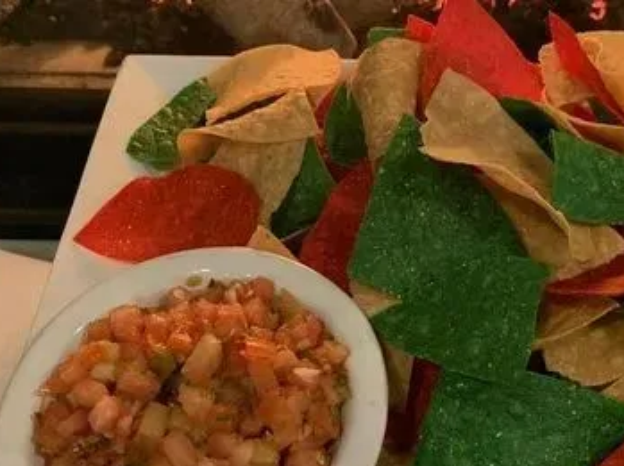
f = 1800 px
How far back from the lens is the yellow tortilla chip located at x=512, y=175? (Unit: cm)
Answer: It's roughly 50.6 cm from the lens.
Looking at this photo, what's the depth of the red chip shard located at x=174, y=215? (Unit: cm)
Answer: The red chip shard located at x=174, y=215 sits about 56.8 cm away.
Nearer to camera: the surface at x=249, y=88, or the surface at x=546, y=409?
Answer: The surface at x=546, y=409 is closest.
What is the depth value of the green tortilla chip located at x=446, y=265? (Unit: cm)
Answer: 51.4 cm, roughly.
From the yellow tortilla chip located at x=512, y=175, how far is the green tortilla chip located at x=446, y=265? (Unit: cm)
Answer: It comes to 3.2 cm.
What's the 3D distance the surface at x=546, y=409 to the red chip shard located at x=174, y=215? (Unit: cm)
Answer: Approximately 14.1 cm.
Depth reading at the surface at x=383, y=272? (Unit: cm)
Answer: 51.0 cm, roughly.
